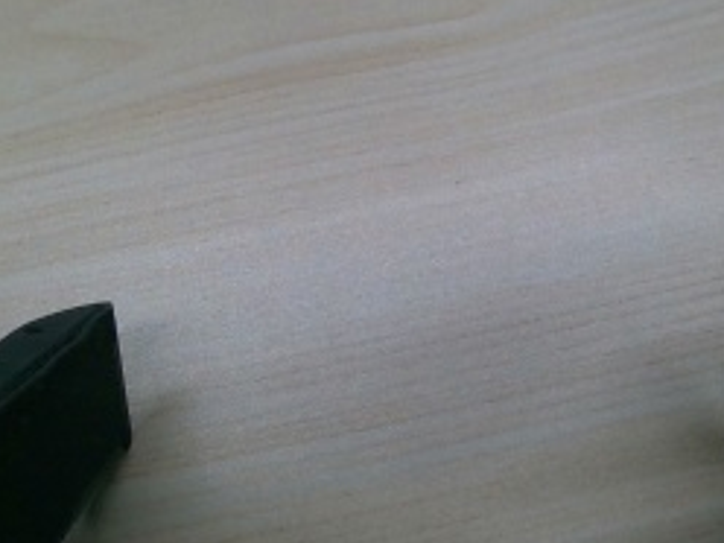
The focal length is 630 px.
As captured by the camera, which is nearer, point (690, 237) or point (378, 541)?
point (378, 541)

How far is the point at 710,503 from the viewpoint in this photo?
93 mm

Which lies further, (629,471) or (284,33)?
(284,33)

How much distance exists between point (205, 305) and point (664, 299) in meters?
0.079

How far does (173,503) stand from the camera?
95 mm

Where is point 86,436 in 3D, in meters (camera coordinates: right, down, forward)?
(-0.034, 0.020, 0.077)

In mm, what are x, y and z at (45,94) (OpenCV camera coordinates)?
(-66, -37, 133)

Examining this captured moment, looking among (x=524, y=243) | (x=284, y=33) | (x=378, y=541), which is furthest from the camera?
(x=284, y=33)

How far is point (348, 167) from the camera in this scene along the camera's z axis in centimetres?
12.3

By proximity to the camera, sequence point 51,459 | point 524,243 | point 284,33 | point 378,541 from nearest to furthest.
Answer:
point 51,459, point 378,541, point 524,243, point 284,33

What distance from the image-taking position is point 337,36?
13.9cm

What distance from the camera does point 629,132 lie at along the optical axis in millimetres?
125

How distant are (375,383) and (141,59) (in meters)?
0.087

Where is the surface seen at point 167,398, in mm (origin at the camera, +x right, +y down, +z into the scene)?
(-32, 21, 103)

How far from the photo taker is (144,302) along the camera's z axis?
11.1cm

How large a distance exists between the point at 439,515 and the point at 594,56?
100mm

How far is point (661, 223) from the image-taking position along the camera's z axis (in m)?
0.115

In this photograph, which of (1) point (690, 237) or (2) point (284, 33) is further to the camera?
(2) point (284, 33)

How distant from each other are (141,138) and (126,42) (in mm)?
27

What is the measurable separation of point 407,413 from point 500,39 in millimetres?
85

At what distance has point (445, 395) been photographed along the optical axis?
101mm

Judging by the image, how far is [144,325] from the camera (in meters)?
0.109

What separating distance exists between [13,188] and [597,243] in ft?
0.361
